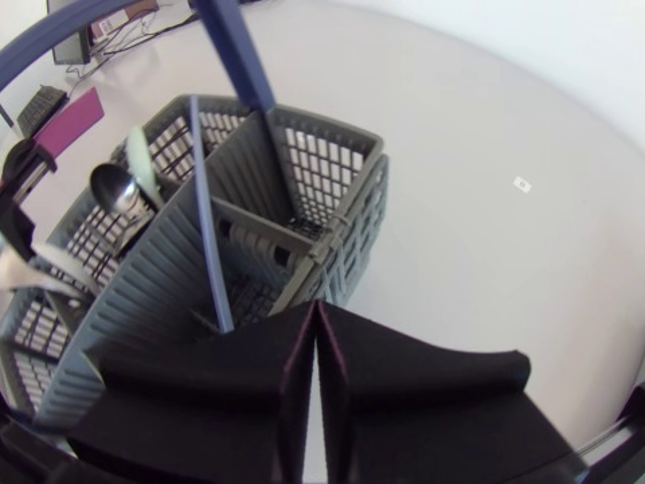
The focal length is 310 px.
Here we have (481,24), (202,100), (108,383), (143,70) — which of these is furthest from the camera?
(143,70)

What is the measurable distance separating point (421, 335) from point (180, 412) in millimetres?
190

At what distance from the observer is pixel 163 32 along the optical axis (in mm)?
641

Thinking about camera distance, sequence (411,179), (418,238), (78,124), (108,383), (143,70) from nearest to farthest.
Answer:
(108,383), (418,238), (411,179), (78,124), (143,70)

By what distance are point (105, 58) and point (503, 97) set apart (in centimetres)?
105.8

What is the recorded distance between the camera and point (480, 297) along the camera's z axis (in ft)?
0.681

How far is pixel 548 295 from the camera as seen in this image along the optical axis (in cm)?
19.8

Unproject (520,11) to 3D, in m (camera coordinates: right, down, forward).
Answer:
(0.316, -0.356, 0.298)

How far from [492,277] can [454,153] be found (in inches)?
5.34

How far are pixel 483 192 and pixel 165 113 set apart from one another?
271 millimetres

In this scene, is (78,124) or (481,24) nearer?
(481,24)

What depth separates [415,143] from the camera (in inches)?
11.54

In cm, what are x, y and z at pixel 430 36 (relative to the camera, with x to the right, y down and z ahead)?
(19.5, -36.2, 42.9)

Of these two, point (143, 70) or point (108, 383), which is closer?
point (108, 383)

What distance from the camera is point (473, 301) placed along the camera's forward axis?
8.15 inches

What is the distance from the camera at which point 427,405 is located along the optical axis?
4.2cm

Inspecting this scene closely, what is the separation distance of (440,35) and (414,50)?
0.101 meters

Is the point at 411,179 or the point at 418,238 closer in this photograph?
the point at 418,238

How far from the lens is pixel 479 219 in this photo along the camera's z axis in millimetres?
241

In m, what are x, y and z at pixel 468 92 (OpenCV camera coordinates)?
(0.194, -0.195, 0.335)

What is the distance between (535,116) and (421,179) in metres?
0.220

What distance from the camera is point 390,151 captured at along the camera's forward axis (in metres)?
0.290

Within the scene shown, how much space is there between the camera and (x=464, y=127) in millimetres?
300
